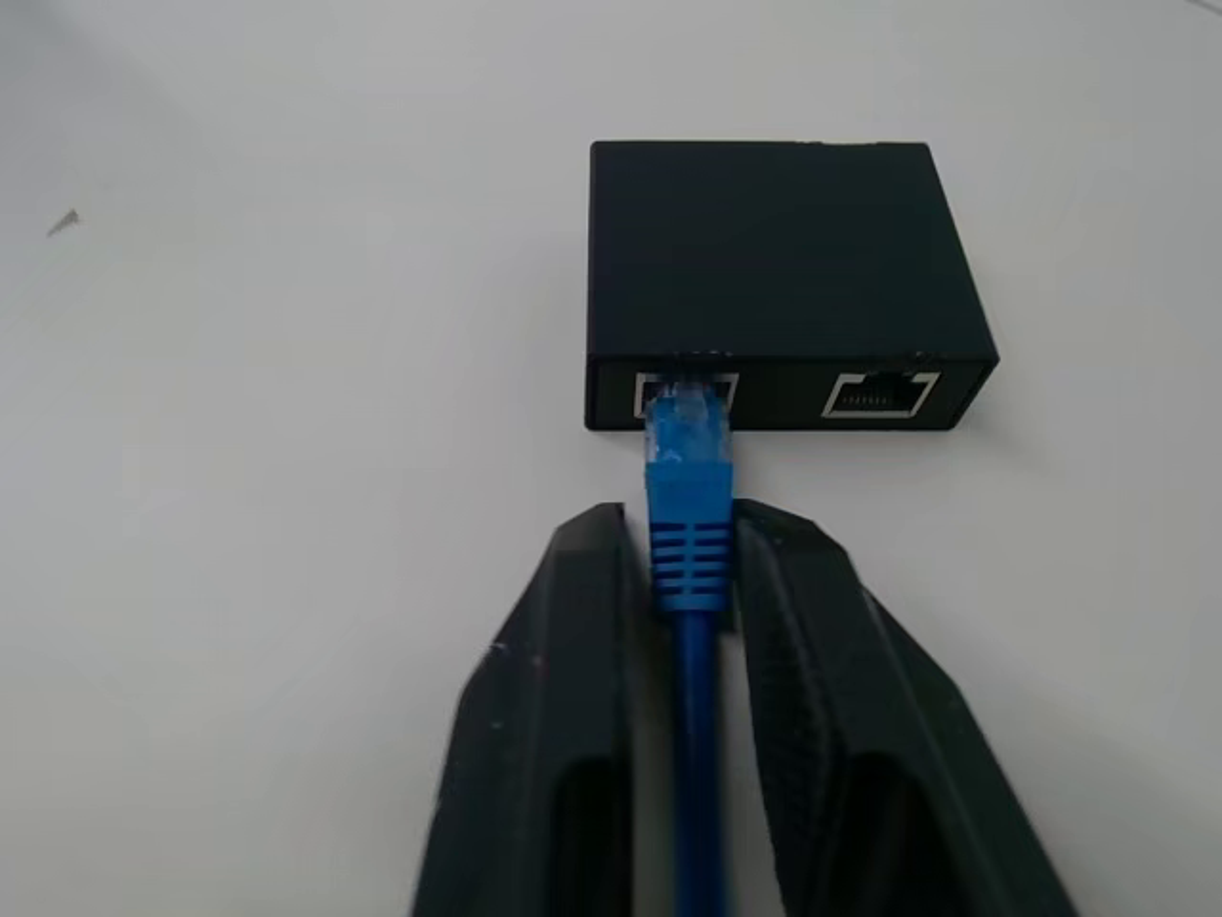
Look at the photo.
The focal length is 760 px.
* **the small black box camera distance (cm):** 11
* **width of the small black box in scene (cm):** 6
